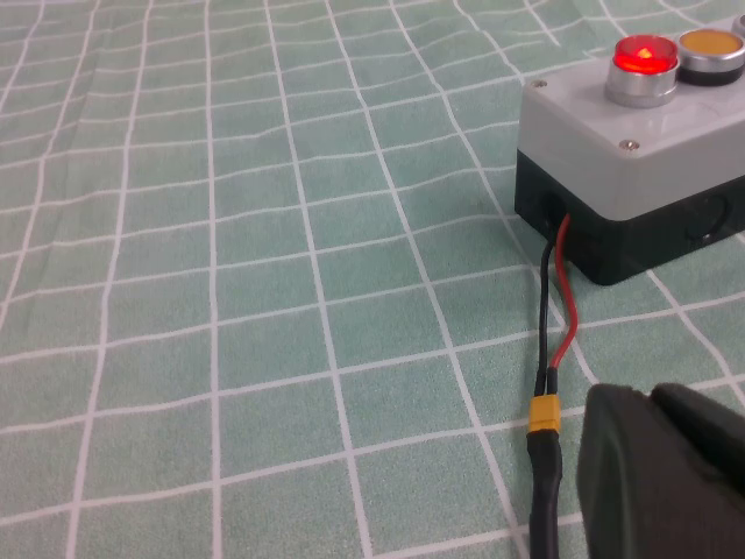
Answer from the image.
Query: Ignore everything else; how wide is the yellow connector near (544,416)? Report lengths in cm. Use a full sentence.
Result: Side to side, the width of the yellow connector near (544,416) is about 1.1 cm.
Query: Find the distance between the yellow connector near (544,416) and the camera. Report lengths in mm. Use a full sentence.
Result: The yellow connector near (544,416) is at a depth of 254 mm.
